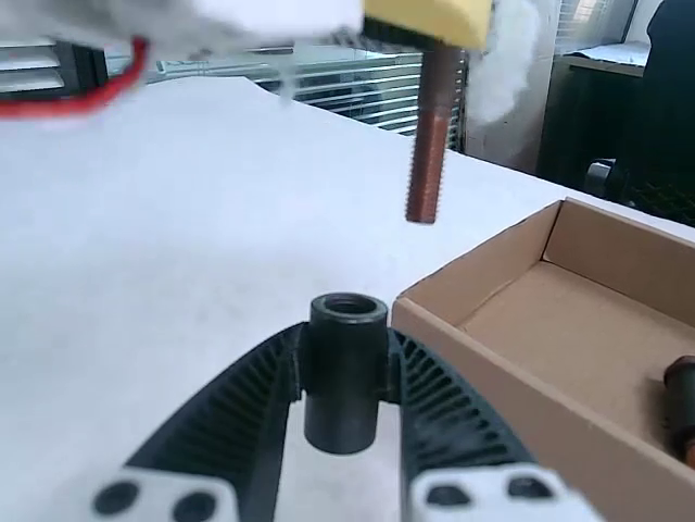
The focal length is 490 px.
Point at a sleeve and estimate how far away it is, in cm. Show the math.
Location: (348, 375)
Endpoints: (344, 293), (344, 454)
Size in the image = 454 - 293 = 161 px
Actual size ~ 4.0 cm
Distance from the camera = focal length * actual size / size in the image = 490 * 4.0 / 161 = 12.2 cm
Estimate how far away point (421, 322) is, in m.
0.17
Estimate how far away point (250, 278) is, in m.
0.27
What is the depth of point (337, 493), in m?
0.17
